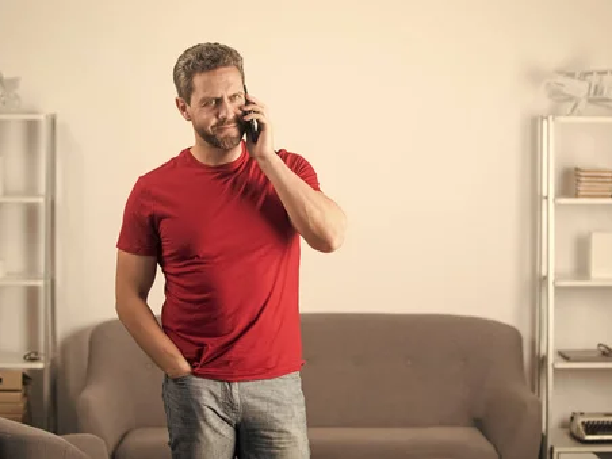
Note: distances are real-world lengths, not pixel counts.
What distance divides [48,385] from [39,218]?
751mm

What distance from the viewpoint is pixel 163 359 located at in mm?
2298

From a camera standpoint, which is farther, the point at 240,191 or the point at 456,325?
the point at 456,325

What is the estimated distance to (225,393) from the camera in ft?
7.29

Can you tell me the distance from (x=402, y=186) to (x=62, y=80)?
1613 mm

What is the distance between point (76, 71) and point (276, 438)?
9.61ft

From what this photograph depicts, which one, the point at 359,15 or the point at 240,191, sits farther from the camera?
the point at 359,15

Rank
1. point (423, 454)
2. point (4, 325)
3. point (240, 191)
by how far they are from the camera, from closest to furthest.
point (240, 191)
point (423, 454)
point (4, 325)

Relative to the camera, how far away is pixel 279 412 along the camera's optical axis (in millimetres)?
2221

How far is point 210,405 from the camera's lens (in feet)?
7.29

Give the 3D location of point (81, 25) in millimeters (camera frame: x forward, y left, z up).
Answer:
(4710, 1013, 924)

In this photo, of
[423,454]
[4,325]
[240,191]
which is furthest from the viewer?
[4,325]

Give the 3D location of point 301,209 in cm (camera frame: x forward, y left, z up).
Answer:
(225, 1, 4)

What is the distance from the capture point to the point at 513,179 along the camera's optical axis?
4728mm

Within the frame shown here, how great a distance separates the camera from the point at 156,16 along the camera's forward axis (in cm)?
469

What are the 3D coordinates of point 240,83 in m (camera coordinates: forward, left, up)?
(2.34, 0.15, 0.33)

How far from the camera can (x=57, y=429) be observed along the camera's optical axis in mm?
4769

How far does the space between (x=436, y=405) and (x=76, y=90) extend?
2129 mm

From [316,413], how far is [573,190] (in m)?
1.55

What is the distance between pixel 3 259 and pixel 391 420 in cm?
190

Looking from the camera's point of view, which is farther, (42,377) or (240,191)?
(42,377)

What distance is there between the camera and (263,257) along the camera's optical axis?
2.28 m

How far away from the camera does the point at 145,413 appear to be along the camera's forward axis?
4.40 m
